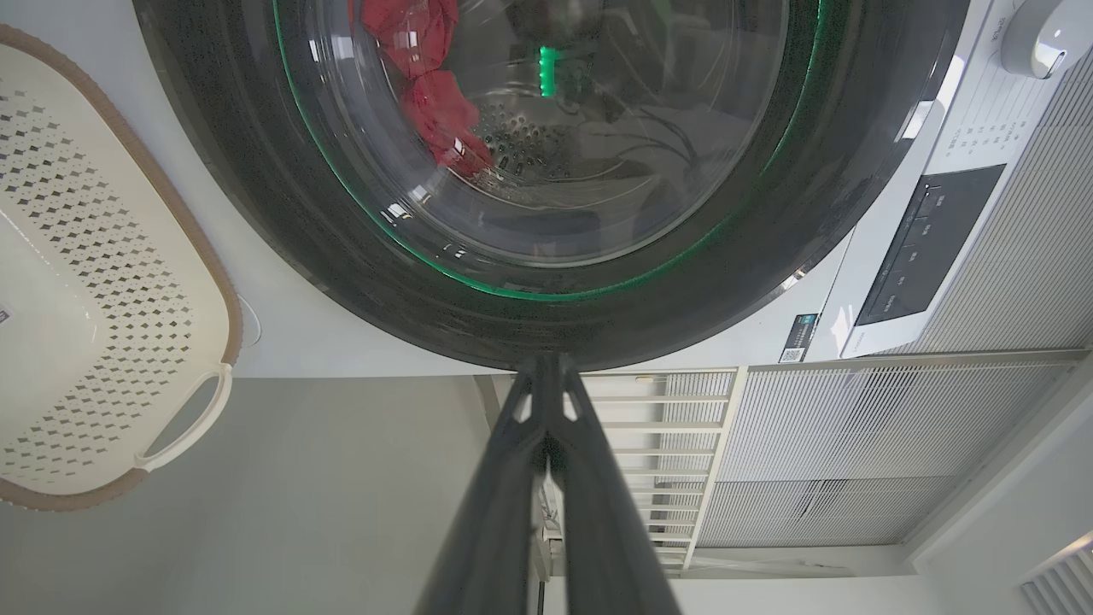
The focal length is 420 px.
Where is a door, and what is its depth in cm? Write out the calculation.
Location: (257, 196)
Opposite edges: (219, 184), (885, 184)
Apparent size = 885 - 219 = 666 px
Physical size: about 47.1 cm
Distance from the camera = focal length * physical size / apparent size = 420 * 47.1 / 666 = 29.7 cm
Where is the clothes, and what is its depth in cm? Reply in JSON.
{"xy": [435, 102], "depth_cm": 35.5}
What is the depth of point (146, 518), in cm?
45.2
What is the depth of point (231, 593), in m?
0.57
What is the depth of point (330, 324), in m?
0.42
